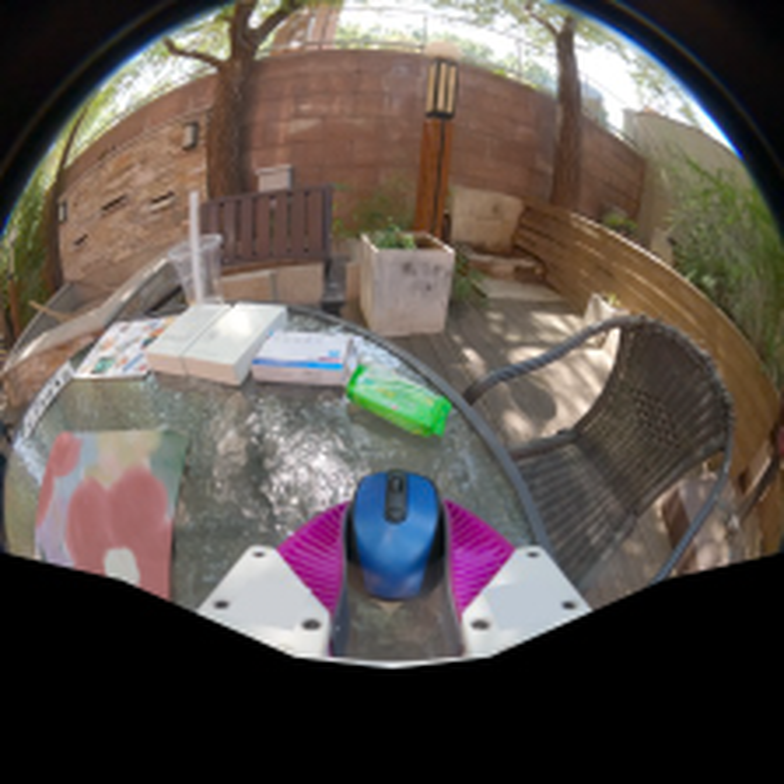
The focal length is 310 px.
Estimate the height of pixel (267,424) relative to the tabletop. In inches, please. 0.0
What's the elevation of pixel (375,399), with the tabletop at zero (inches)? 0.7
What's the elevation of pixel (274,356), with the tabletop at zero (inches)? 0.8
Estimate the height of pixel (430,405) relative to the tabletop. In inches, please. 0.7
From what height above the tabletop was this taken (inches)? 7.9
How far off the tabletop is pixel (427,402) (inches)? 0.6
